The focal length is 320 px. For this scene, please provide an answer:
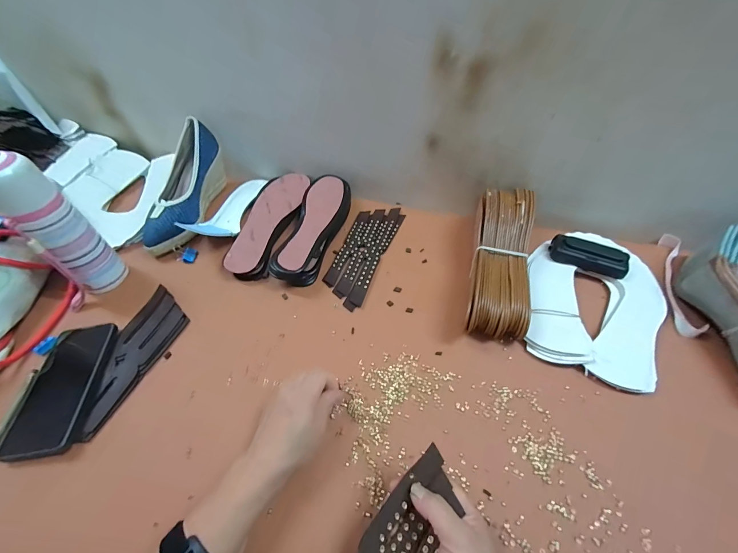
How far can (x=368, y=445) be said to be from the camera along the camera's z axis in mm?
369

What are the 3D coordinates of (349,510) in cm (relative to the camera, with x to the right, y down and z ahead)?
(-2.0, 23.9, 33.2)

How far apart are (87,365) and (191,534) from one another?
0.26 m

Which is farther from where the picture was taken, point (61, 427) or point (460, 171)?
point (460, 171)

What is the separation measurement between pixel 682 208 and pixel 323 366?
622 mm

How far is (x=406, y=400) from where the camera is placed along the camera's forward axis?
40.0 cm

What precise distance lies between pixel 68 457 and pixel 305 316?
0.998ft

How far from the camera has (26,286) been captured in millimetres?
452

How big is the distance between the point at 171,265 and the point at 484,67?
554mm

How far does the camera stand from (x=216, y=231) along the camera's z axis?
527 millimetres

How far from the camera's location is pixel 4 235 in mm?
447

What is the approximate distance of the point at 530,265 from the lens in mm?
511

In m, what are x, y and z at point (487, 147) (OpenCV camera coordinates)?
(0.189, -0.205, 0.516)

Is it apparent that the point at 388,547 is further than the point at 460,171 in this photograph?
No

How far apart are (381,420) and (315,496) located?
0.10 meters

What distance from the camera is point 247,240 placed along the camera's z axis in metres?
0.53

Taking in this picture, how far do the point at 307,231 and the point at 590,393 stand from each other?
0.45 m

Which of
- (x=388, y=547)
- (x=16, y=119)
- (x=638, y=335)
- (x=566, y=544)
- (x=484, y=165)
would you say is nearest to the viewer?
(x=388, y=547)

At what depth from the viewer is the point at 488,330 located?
425 mm

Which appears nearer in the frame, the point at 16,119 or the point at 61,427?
the point at 61,427

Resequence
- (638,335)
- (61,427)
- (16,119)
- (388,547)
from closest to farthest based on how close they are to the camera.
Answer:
1. (388,547)
2. (61,427)
3. (638,335)
4. (16,119)

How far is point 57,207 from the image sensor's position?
1.323 ft

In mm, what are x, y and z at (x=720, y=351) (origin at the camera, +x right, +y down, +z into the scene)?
(468, 100, 433)
